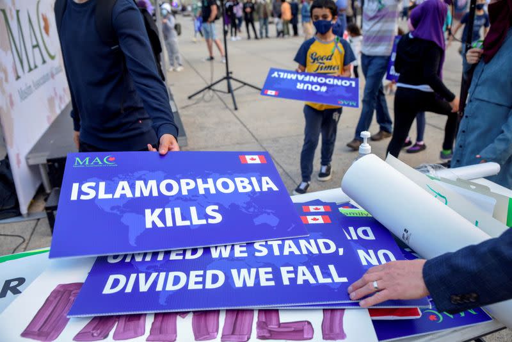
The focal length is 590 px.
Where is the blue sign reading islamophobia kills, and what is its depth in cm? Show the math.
Pixel: (169, 202)
Opposite edges: (59, 207), (288, 196)
Apparent span = √((288 − 59)² + (207 − 196)²) = 229 px
Real span ≈ 59.2 cm
Depth = focal length × real span ÷ apparent span = 590 × 59.2 ÷ 229 = 152.5 cm
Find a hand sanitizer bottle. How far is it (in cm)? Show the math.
Pixel: (364, 146)
Opposite edges: (352, 163), (367, 130)
Apparent span = √((367 − 352)² + (163 − 130)²) = 36 px
Real span ≈ 10.3 cm
Depth = focal length × real span ÷ apparent span = 590 × 10.3 ÷ 36 = 168.8 cm
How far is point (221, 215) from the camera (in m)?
1.50
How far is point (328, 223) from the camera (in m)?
1.58
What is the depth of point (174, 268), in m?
1.39
